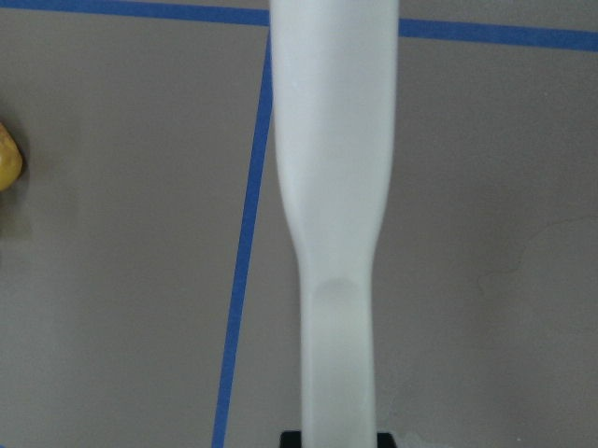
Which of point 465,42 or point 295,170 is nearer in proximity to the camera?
point 295,170

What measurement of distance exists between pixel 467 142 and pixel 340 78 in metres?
0.15

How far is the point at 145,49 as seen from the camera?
1.021ft

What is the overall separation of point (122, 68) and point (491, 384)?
1.093ft

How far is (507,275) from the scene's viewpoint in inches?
10.18

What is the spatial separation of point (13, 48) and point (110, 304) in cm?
22.1

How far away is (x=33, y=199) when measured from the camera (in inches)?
14.06

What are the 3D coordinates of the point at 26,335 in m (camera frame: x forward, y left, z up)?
(0.375, 0.238, -0.099)

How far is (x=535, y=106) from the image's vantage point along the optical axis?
24.4 cm

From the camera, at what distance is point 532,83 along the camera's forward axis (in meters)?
0.24

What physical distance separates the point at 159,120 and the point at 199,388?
203 mm

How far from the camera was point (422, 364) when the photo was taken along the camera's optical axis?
27.9 cm

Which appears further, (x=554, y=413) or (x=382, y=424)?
(x=382, y=424)

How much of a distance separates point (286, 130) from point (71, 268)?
0.29m

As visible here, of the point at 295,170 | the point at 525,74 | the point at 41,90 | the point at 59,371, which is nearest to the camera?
the point at 295,170

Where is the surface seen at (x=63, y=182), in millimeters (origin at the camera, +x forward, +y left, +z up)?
(346, 190, 32)

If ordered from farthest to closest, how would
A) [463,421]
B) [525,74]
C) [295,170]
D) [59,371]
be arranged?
[59,371] → [463,421] → [525,74] → [295,170]

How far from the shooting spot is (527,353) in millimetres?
261

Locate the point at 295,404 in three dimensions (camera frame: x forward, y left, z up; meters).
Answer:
(0.308, 0.003, -0.130)

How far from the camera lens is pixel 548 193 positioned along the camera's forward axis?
0.25m

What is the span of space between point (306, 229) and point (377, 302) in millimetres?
165

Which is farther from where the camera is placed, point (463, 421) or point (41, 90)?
point (41, 90)

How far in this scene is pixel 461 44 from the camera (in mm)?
252
